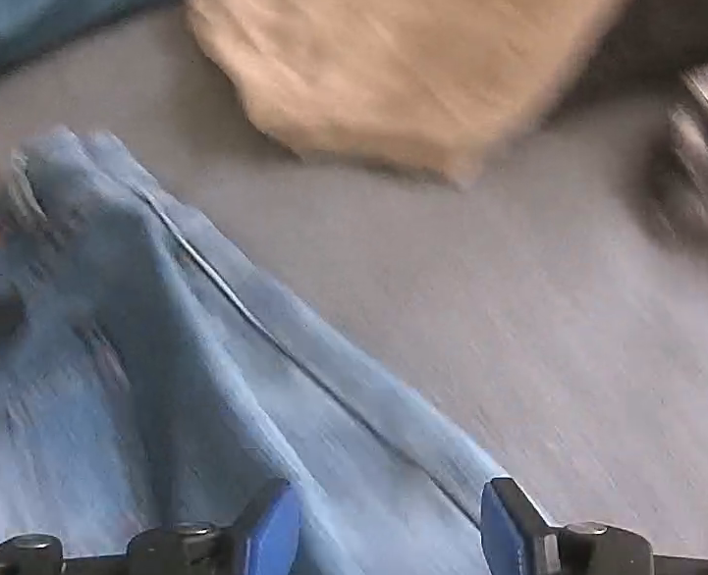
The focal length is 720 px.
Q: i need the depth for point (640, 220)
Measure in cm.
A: ~26 cm.
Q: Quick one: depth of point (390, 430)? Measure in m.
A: ~0.20 m.
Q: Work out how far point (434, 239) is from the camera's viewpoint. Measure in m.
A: ~0.27 m.
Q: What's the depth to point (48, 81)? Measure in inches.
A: ~16 in.
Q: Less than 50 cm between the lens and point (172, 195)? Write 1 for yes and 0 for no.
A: 1
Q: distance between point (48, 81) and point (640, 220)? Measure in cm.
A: ~34 cm.
